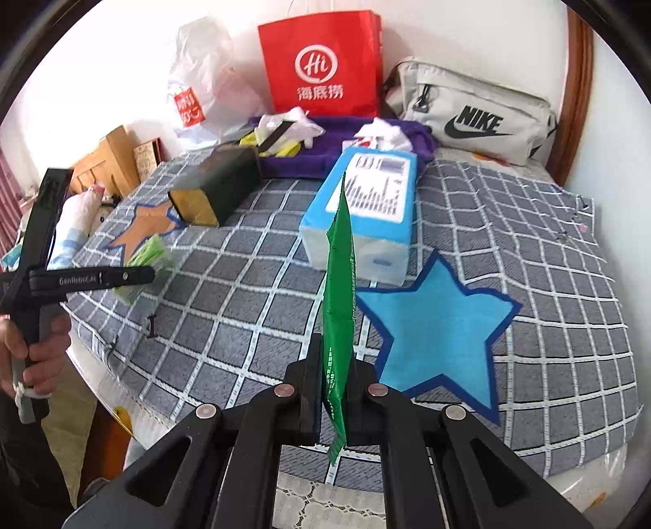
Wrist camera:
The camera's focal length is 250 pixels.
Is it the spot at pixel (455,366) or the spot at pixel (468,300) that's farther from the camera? The spot at pixel (468,300).
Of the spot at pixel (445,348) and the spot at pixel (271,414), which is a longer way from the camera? The spot at pixel (445,348).
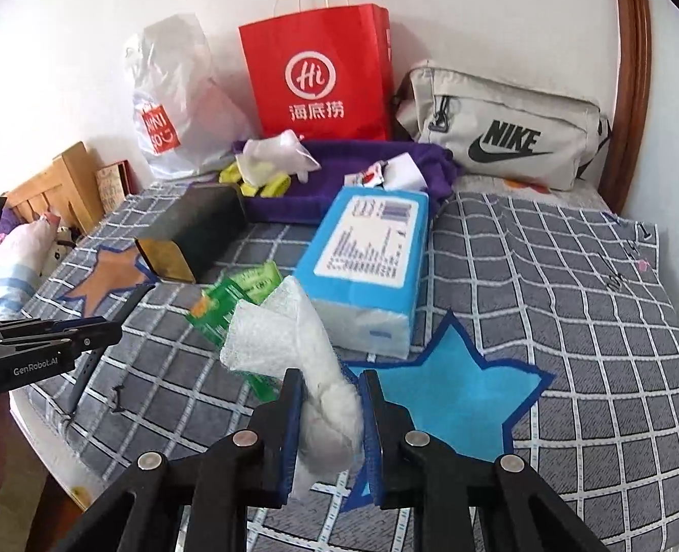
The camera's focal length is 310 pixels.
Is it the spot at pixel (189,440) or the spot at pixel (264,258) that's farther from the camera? The spot at pixel (264,258).
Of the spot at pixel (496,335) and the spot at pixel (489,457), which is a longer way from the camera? The spot at pixel (496,335).
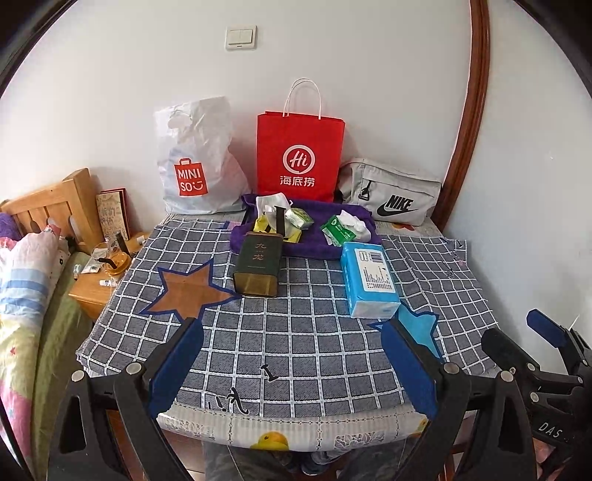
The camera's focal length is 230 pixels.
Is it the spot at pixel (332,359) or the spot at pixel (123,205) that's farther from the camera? The spot at pixel (123,205).
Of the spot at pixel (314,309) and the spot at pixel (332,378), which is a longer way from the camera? The spot at pixel (314,309).
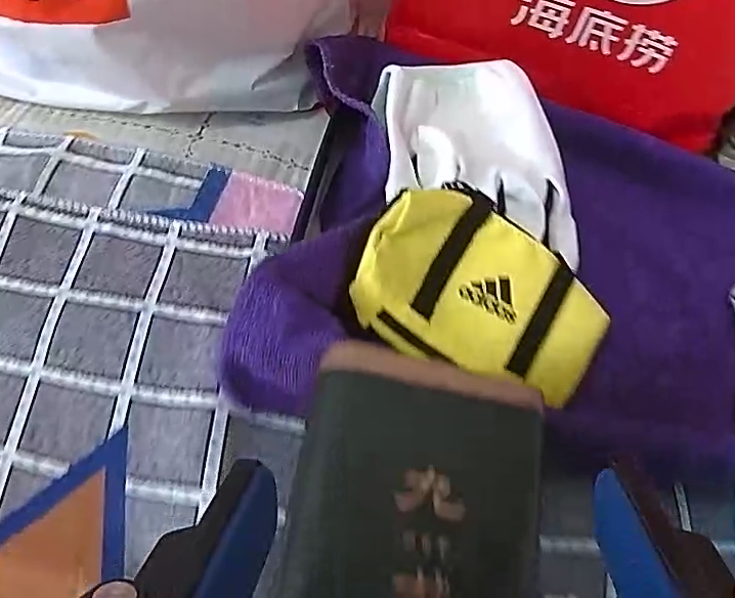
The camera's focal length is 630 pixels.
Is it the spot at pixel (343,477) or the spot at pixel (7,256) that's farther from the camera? The spot at pixel (7,256).
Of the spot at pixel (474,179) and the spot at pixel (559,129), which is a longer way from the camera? The spot at pixel (559,129).
